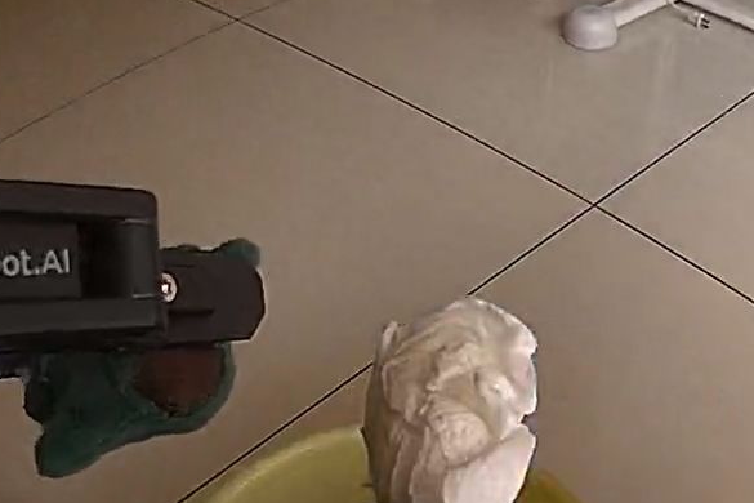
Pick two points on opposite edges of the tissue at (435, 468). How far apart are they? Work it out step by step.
Actual span ≈ 2.5 cm
Edges: (370, 468), (527, 468)
Apparent span = 527 − 370 = 157 px
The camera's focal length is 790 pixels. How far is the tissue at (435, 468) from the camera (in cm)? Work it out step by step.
Depth = focal length × actual span / apparent span = 790 × 2.5 / 157 = 12.6 cm
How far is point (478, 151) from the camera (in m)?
0.980
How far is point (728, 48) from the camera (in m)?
1.139
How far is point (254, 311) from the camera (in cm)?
16.1
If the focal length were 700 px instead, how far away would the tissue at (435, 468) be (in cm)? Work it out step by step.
Depth = focal length × actual span / apparent span = 700 × 2.5 / 157 = 11.1 cm
